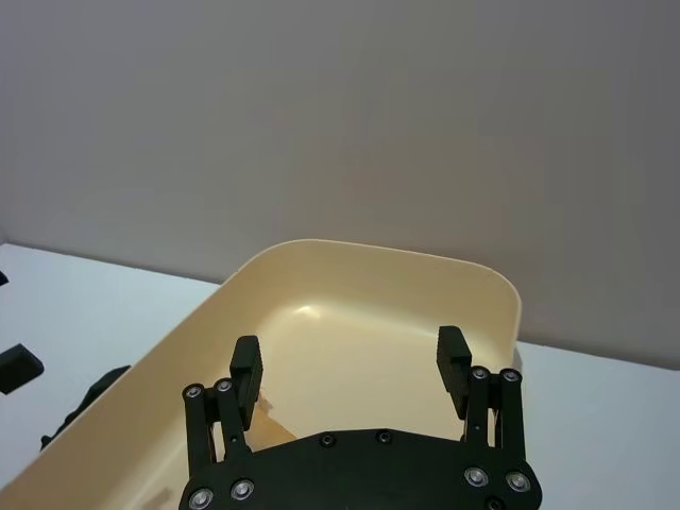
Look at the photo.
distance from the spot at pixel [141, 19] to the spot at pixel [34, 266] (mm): 435
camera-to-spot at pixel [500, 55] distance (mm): 252
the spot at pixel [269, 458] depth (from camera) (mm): 111
